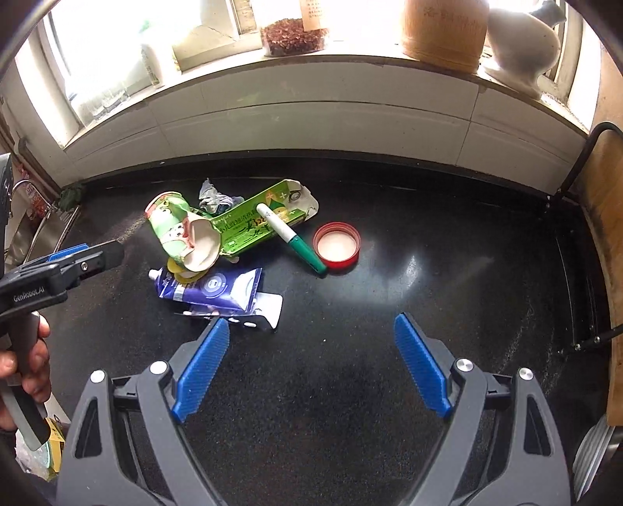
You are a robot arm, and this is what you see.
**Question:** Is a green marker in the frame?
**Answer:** yes

